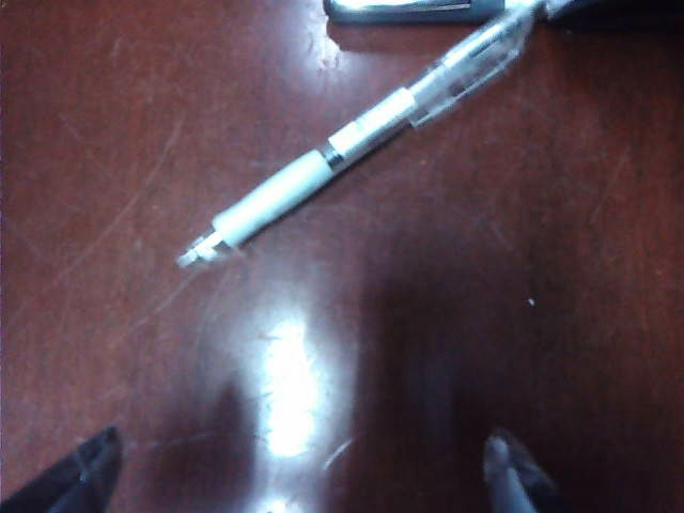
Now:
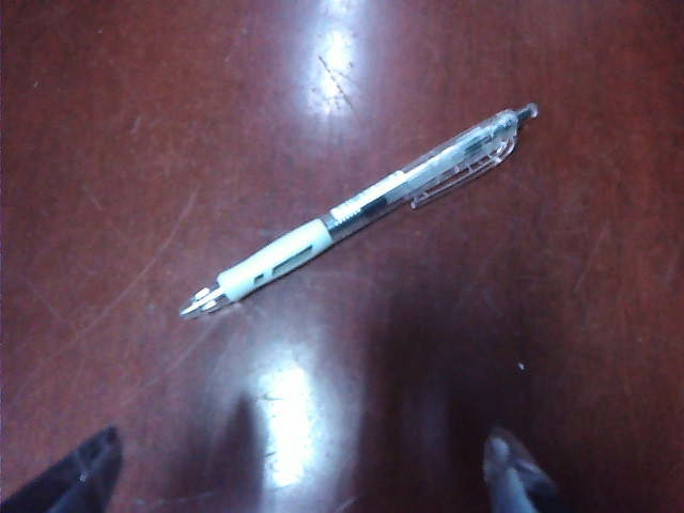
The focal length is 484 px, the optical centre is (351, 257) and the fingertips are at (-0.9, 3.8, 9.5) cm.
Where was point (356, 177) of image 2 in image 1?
[355, 100]
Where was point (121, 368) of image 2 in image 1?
[108, 307]
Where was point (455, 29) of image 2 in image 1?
out of view
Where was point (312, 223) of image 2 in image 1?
[310, 155]
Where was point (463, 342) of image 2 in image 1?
[470, 278]
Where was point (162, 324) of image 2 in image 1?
[151, 262]
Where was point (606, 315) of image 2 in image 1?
[623, 248]
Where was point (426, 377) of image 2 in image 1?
[430, 315]
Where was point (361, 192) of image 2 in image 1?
[361, 117]
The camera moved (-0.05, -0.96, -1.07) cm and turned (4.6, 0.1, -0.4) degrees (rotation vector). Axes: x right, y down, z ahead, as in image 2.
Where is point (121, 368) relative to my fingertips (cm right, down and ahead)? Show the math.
In image 1: (108, 307)
Lens distortion: small
Without the rotation = (108, 307) rotated by (-4.6, -0.1, 0.4) degrees = (104, 345)
Shift in y = 345 − 368 = -23 px
Pixels from centre = 345 − 257 = 88 px
Depth = (focal length × move down − pixels from centre × move ahead) ÷ shift = (484 × (-0.96) − 88 × (-1.07)) ÷ (-23) = (-464.64 − (-94.16)) ÷ (-23) = -370.48 ÷ (-23) = 16.1 cm
Right of the camera = (x − centre x) × depth ÷ focal length = (121 − 351) × 16.1 ÷ 484 = -7.7 cm
Down from the camera = (y − centre y) × depth ÷ focal length = (368 − 257) × 16.1 ÷ 484 = 3.7 cm
Offset = (right, down, depth) − fingertips = (-7.7, 3.7, 16.1) − (-0.9, 3.8, 9.5) = (-6.8, -0.1, 6.6) cm
Between the fingers? no
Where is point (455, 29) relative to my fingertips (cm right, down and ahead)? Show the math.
In image 1: out of view, so can't triangulate
Depth by eye ≈ 19.1 cm
Right of the camera = (x − centre x) × depth ÷ focal length = (455 − 351) × 19.1 ÷ 484 = 4.1 cm
Down from the camera = (y − centre y) × depth ÷ focal length = (29 − 257) × 19.1 ÷ 484 = -9.0 cm
Offset = (right, down, depth) − fingertips = (4.1, -9.0, 19.1) − (-0.9, 3.8, 9.5) = (5.0, -12.8, 9.6) cm
Between the fingers? no
